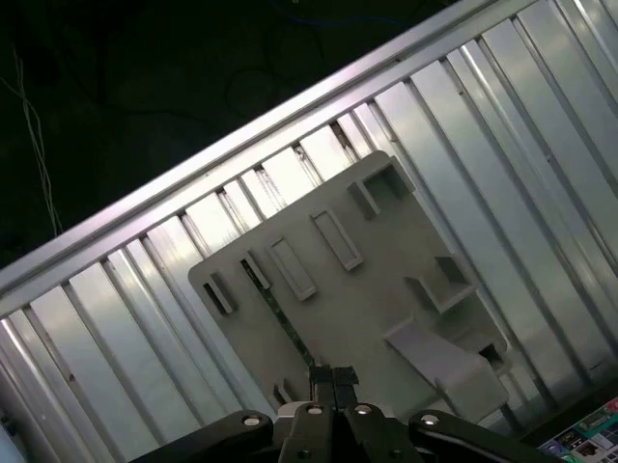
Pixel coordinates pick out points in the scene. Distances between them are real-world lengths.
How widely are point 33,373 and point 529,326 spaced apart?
449mm

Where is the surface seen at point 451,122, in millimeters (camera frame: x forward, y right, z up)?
(351, 132, 106)

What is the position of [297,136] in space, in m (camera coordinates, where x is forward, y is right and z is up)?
(0.345, -0.010, 0.090)

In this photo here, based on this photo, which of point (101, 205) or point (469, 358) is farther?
point (101, 205)

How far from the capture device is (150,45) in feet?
3.78

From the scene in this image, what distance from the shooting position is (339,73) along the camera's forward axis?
0.34 m

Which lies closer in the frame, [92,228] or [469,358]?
[469,358]

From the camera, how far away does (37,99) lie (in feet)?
3.77

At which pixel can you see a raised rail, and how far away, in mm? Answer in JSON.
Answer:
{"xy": [242, 155], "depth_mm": 344}

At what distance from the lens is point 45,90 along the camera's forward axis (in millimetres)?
1149

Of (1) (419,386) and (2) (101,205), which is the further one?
(2) (101,205)

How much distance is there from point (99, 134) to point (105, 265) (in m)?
0.99

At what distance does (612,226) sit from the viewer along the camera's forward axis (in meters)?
0.35

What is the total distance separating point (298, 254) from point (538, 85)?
10.78 inches

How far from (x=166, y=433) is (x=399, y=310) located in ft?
0.77

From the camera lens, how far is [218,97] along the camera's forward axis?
1.16 m

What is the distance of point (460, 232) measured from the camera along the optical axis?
34.9 centimetres

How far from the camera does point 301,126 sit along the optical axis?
34.5 cm
